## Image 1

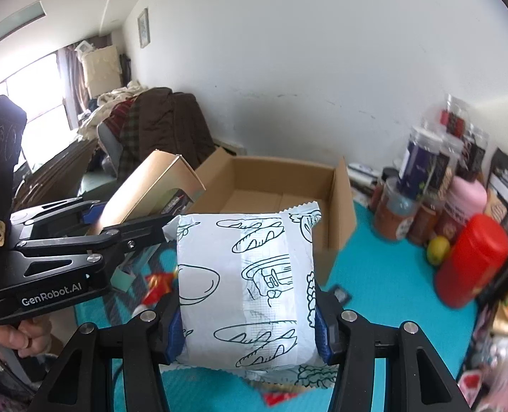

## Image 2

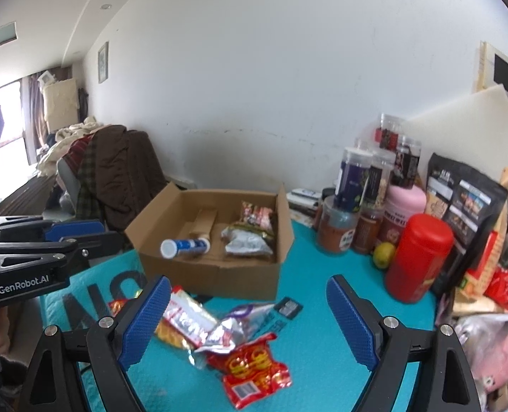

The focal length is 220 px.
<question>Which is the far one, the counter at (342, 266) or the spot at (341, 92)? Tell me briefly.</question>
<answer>The spot at (341, 92).</answer>
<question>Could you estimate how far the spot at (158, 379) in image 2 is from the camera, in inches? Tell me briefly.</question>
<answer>Somewhere near 8.0 inches.</answer>
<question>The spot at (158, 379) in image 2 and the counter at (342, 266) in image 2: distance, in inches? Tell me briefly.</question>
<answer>approx 15.5 inches</answer>
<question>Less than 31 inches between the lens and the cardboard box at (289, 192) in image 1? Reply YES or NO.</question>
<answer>YES</answer>
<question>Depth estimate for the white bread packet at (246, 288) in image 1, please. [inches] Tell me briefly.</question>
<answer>3.1 inches or so.</answer>
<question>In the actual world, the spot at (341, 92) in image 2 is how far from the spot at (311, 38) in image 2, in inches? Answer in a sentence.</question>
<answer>I get 7.4 inches.</answer>
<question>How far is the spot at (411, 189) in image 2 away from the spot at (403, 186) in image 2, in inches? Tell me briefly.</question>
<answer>Around 0.9 inches.</answer>
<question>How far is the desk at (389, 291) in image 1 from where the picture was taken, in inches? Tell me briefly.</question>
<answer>Maybe 11.6 inches.</answer>
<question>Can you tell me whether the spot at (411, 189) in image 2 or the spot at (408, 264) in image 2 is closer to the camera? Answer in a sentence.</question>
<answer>The spot at (408, 264) in image 2 is nearer the lens.</answer>
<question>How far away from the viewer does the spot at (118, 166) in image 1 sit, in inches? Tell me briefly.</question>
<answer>28.1 inches from the camera.</answer>
